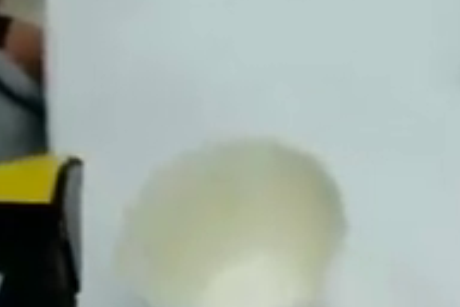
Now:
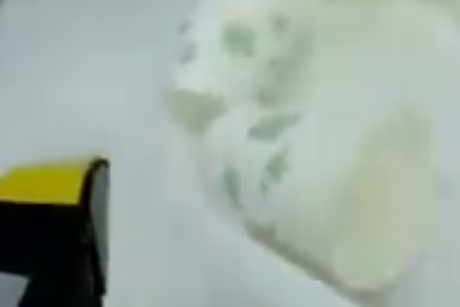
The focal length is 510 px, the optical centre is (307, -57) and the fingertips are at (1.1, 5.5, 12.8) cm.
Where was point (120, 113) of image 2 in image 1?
[386, 53]
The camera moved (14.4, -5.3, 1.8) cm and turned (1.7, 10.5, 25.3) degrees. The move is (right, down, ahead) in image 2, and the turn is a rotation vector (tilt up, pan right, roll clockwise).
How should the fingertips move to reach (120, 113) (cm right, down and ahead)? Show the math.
Match in image 1: (386, 53)
Lens distortion: too large to triangulate
Estimated depth ≈ 31.5 cm
Right of the camera ≈ -12.7 cm
Down from the camera ≈ 11.6 cm
Offset = (right, down, depth) - fingertips = (-12.7, 11.6, 31.5) - (1.1, 5.5, 12.8) = (-13.8, 6.1, 18.7) cm
Between the fingers? no
